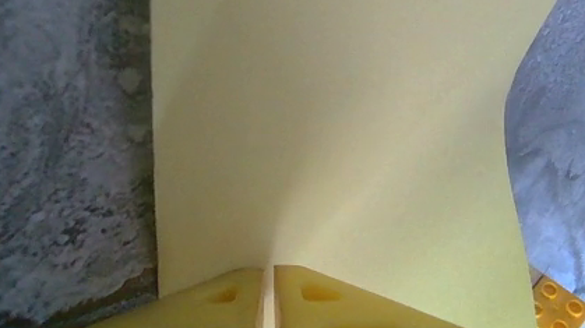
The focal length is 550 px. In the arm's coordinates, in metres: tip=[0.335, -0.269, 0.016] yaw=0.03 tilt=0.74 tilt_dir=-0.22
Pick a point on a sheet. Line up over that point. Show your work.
Sheet: pixel (334, 48)
Where the gripper would land: (256, 288)
Gap right in the image ≈ 0.012 m
Gap up in the image ≈ 0.044 m
Image right, in the arm's axes = (cos(yaw), sin(yaw)) = (cos(0.03), sin(0.03)) = (1.000, 0.030)
Image up, in the arm's axes = (-sin(yaw), cos(yaw)) = (-0.030, 1.000)
Move = gap right · image right + gap up · image up = 0.012 · (1.000, 0.030) + 0.044 · (-0.030, 1.000) = (0.011, 0.044) m
Goal = tip + move = (0.335, -0.269) + (0.011, 0.044) = (0.346, -0.225) m
Length of the move = √(0.011² + 0.044²) = 0.045 m
Already lined up (within 0.02 m)? 0.045 ≥ 0.02, so no
